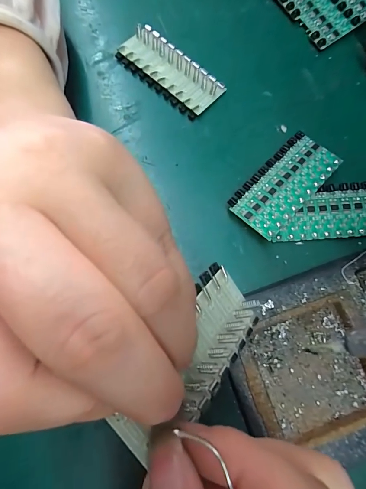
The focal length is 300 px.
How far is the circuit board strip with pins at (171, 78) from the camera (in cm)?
22.2
